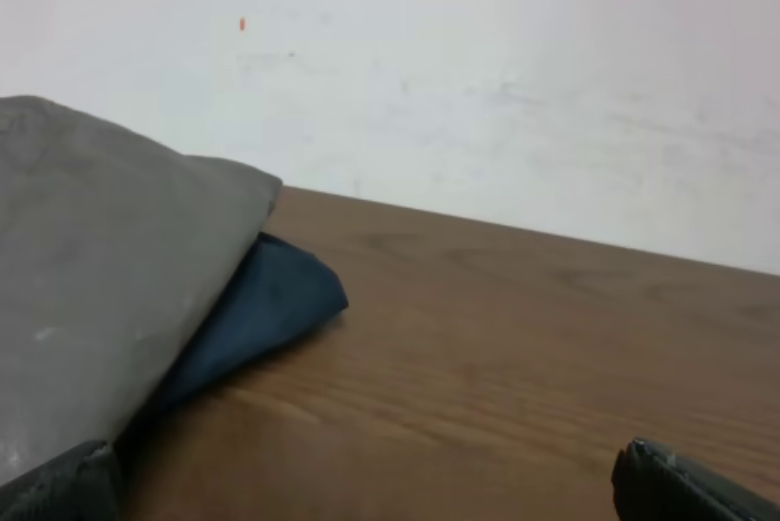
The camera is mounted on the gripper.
Input: How far does the hand have to reach forward to get level with the dark garment near (281, 297) in centimetres? Reply in plain English.
Output: I'd say 22.6 cm.
Input: Lateral offset direction of the grey garment near (51, 239) relative to the TCP: left or right? Reply in plain English.
Output: Hmm, left.
Input: With 7 cm more along my pointing direction, would I still be short of the grey garment near (51, 239)? Write 1 for yes and 0 for no.
Output: 1
Input: Measure the sideways offset of the dark garment near (281, 297) from the jaws. (Unit: centimetres) Reply in plain English.
Output: Approximately 5.6 cm to the left.
